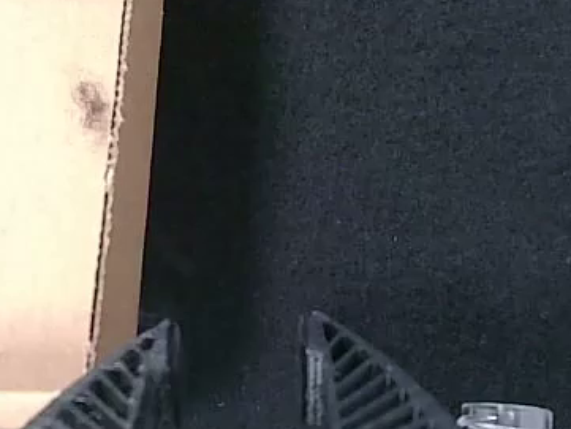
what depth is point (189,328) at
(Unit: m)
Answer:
0.177 metres.
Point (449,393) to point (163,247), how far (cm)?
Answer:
It's about 7.9 centimetres.
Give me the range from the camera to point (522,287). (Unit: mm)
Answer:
177 millimetres or so.
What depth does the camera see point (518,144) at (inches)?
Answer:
I'd say 7.4 inches.
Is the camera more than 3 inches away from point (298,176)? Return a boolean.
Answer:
True
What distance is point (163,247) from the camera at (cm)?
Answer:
Roughly 18.3 centimetres.
